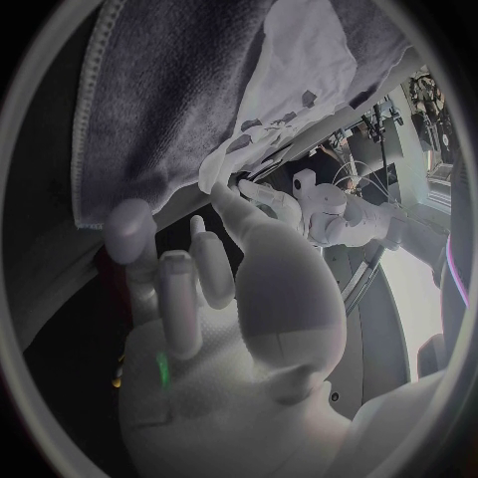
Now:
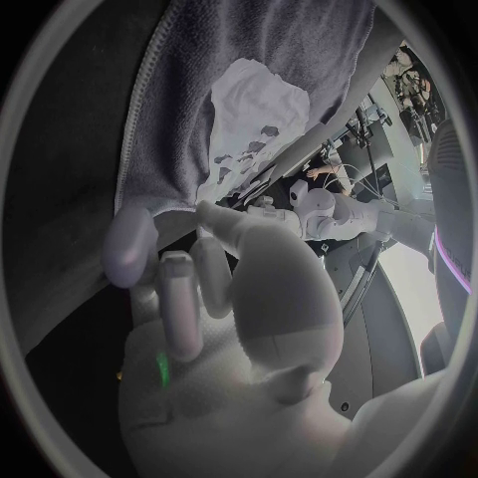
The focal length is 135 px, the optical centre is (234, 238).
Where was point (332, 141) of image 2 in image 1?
[343, 130]
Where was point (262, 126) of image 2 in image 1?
[303, 91]
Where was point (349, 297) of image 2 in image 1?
[350, 291]
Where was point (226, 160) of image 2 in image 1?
[254, 128]
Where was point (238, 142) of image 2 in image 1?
[273, 104]
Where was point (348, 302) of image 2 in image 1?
[349, 296]
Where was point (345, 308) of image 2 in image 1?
[345, 301]
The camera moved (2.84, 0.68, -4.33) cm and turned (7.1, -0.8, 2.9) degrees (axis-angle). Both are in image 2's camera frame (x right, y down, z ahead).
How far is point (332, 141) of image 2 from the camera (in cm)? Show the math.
In image 1: (343, 130)
Lens distortion: too large to triangulate
Depth ~ 88.5 cm
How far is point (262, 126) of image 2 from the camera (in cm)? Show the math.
In image 1: (303, 91)
Lens distortion: too large to triangulate
Depth ~ 15.1 cm
